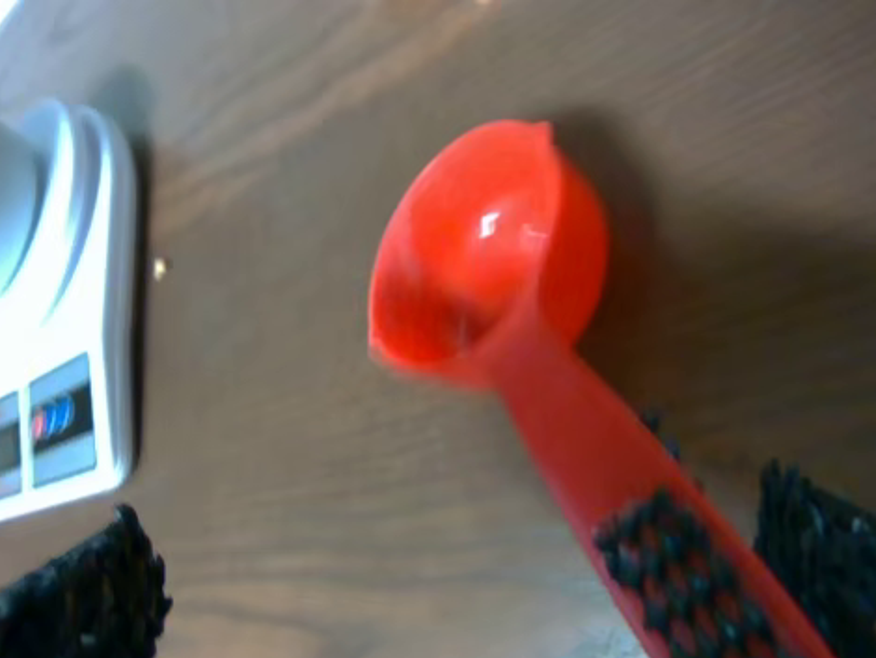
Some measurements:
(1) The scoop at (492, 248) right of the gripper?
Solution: Yes
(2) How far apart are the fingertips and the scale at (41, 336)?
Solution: I'd put it at 29 cm.
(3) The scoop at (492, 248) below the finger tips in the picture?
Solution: No.
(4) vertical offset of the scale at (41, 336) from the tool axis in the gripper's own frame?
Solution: For the arm to point straight at the scale at (41, 336), its up/down shift in gripper coordinates is 5 cm down.
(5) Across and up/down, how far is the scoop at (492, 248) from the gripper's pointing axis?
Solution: Move 2 cm to the right and 2 cm up.
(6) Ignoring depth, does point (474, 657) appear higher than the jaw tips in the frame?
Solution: No.
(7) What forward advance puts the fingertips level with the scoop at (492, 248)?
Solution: The scoop at (492, 248) is 9 cm ahead.
